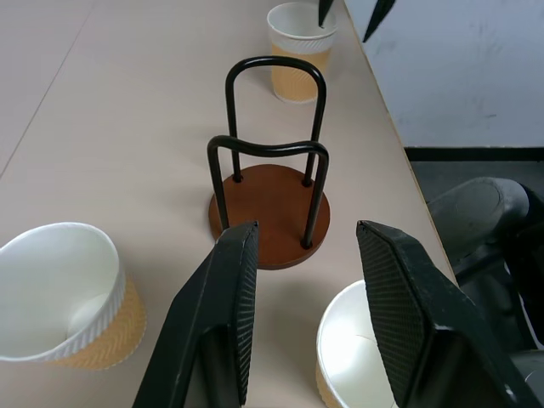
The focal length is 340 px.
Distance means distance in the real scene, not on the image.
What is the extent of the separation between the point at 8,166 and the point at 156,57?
219mm

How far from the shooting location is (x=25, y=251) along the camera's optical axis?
0.191 m

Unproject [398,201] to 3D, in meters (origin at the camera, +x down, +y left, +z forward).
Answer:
(-0.007, -0.118, 0.314)

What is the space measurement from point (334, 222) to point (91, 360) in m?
0.208

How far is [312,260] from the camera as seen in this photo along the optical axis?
0.914ft

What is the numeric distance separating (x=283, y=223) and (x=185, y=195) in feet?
0.316

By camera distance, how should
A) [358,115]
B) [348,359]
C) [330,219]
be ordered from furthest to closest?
[358,115] → [330,219] → [348,359]

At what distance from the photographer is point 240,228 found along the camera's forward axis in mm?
90

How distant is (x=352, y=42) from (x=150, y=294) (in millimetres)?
414

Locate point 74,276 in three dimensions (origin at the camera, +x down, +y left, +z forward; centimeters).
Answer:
(4.6, 13.4, 22.3)

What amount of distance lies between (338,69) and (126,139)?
0.272m

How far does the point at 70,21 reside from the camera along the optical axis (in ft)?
1.584

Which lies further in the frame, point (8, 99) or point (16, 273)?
point (8, 99)

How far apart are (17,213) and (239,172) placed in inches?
8.06

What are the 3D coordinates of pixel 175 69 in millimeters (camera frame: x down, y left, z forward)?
(-175, 123, 418)

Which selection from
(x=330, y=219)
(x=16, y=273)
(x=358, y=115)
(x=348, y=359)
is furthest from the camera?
(x=358, y=115)

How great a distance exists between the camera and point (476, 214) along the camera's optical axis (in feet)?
1.430

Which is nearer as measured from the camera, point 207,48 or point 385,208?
point 385,208

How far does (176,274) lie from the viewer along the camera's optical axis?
0.268 metres

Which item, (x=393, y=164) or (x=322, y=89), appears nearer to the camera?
(x=322, y=89)

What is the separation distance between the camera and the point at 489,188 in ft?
1.416

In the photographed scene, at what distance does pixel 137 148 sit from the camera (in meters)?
0.343

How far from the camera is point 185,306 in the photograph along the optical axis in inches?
2.54
